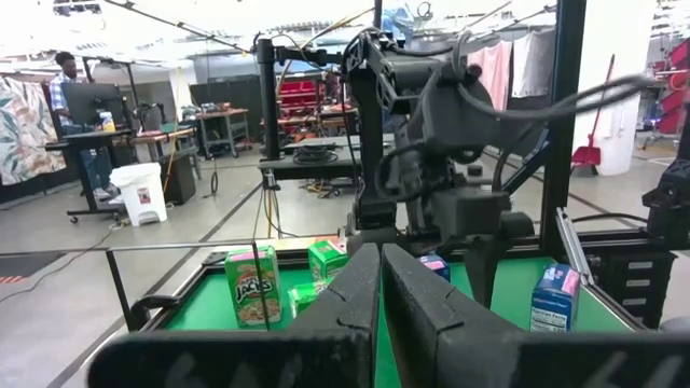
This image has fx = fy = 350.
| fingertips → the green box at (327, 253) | 0.422 m |
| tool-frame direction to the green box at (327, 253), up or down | down |
